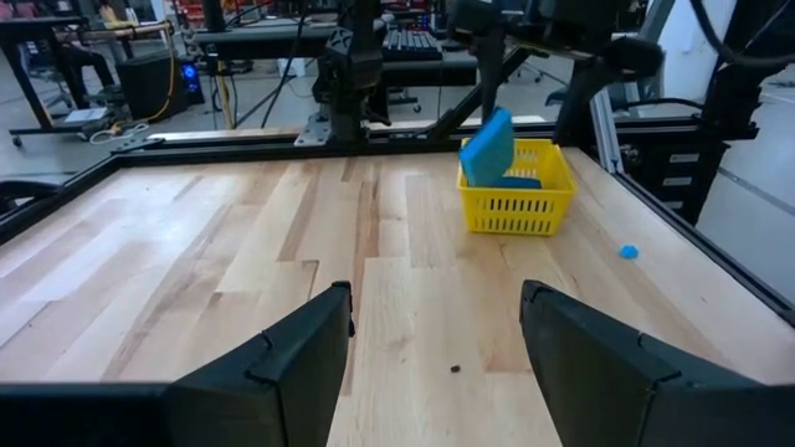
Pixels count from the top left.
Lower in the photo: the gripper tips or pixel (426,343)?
pixel (426,343)

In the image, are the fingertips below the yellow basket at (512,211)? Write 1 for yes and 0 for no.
1

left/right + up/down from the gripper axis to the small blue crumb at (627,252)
right 0.202 m, down 0.095 m

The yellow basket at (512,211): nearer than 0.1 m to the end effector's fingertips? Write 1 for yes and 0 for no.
0

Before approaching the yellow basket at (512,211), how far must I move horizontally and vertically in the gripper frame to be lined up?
right 0.100 m, down 0.067 m

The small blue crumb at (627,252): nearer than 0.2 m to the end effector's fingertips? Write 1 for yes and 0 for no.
0

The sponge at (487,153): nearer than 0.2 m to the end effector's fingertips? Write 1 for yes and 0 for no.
0

